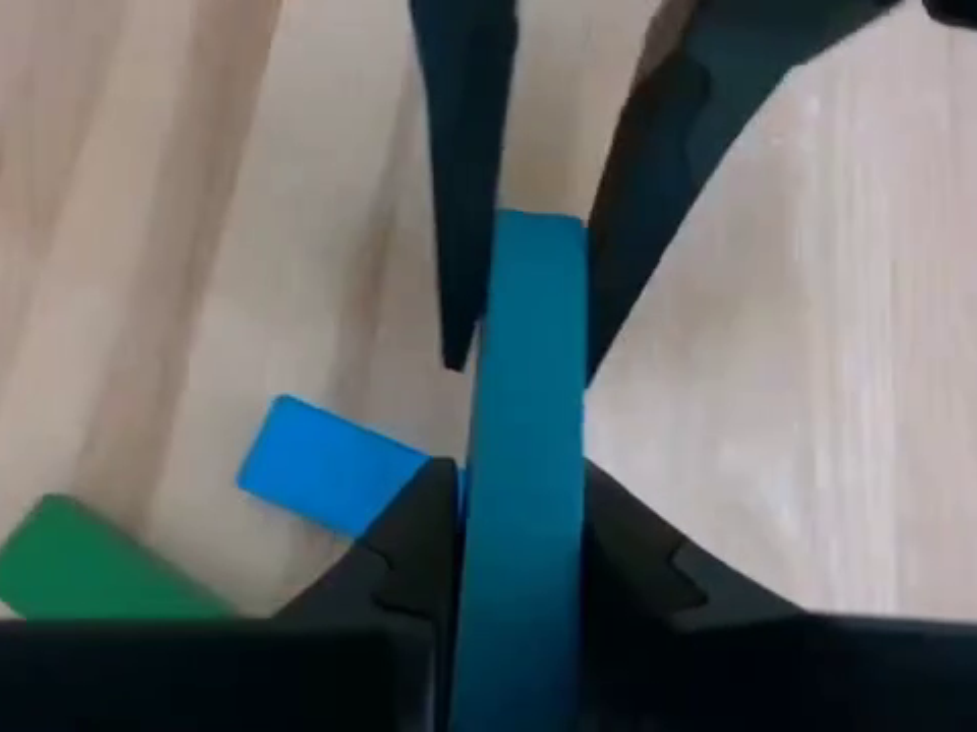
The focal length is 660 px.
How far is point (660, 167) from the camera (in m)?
0.100
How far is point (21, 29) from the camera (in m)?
0.200
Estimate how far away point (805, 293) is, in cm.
18.0
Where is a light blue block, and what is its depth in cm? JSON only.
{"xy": [324, 466], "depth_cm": 15.3}
